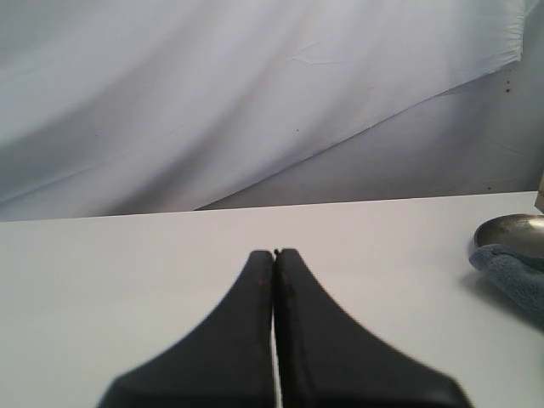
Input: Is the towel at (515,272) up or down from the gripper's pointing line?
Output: down
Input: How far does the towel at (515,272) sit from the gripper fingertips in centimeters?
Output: 30.0 centimeters
